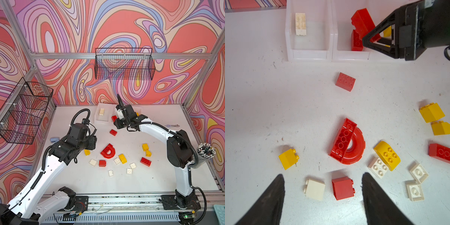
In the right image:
Distance from the jaw tips to the white lego seen at (315, 189) along the approach axis, in inches? Roughly is fine.
=> ~4 in
Sideways and up-down adjustment to point the claw at the white lego seen at (315, 189), in inches? Roughly is fine.
=> 0 in left / 7 in down
